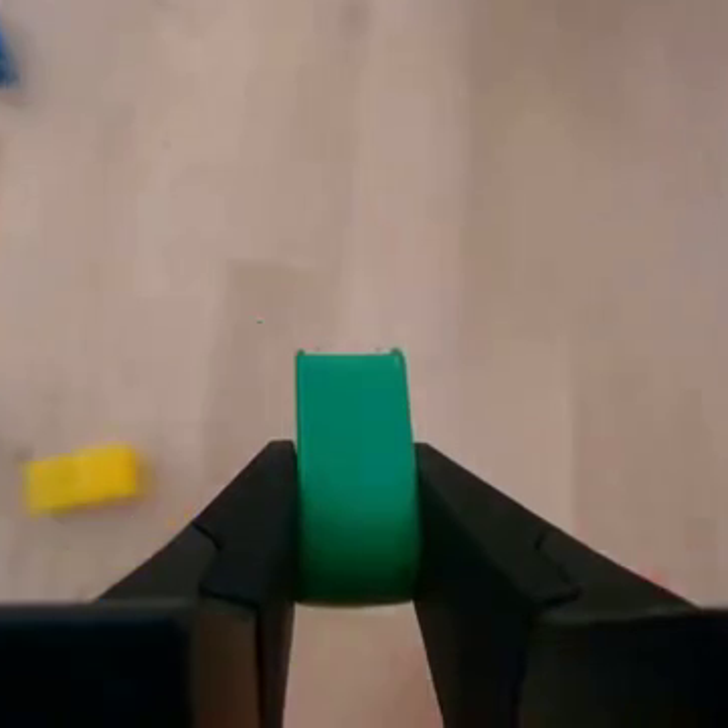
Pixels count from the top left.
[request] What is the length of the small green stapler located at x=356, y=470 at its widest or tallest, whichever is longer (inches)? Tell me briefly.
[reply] Roughly 1.4 inches.
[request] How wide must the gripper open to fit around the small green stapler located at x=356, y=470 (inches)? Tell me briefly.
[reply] Around 0.6 inches, I'd say.
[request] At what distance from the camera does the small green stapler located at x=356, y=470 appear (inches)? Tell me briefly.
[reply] I'd estimate 3.6 inches.
